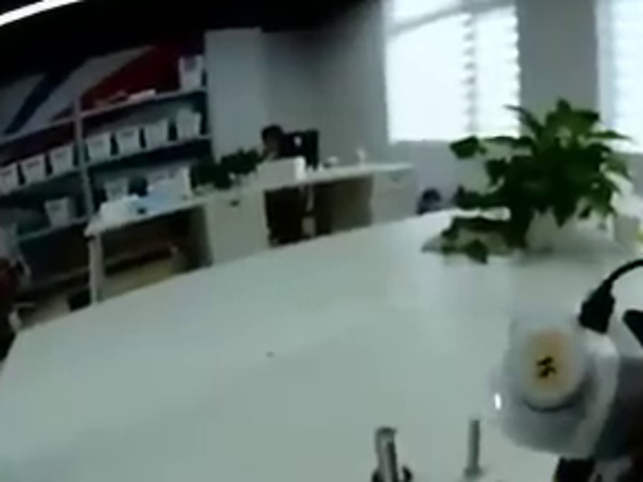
Q: I'm checking: point (260,346) further than 0.28 m from the camera? Reply YES or NO.
A: YES
Q: Work out how far point (49,170) is from the camera's viewpoint. Tell me briefly.
A: The depth at point (49,170) is 4.78 m.
Q: How far into the scene is point (395,476), counting from the camera? Tell me briefly.
A: The camera sees point (395,476) at a depth of 0.33 m.
Q: When you look at this picture and think about how far things are from the camera, which would you say is nearer, point (434,45) or point (133,60)? Answer in a sentence.
A: Of point (434,45) and point (133,60), the shallower in depth is point (434,45).
Q: Could you work out the distance between point (260,346) and point (494,47)? Answer in a sentence.
A: The segment joining point (260,346) and point (494,47) has a length of 3.38 m.
Q: Of point (494,47) and point (426,205), which has the smaller depth? Answer in a sentence.
A: Comparing point (494,47) with point (426,205), the nearer to the camera is point (494,47).
